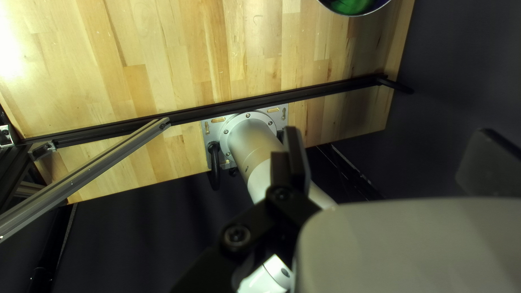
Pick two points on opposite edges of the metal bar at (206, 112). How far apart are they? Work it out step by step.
Real size ≈ 64.7 cm
Edges: (53, 141), (378, 81)
Size in the image = √((378 − 53)² + (141 − 81)²) = 330 px
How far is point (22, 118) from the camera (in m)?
0.46
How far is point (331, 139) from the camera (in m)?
0.71
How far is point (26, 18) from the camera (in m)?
0.40
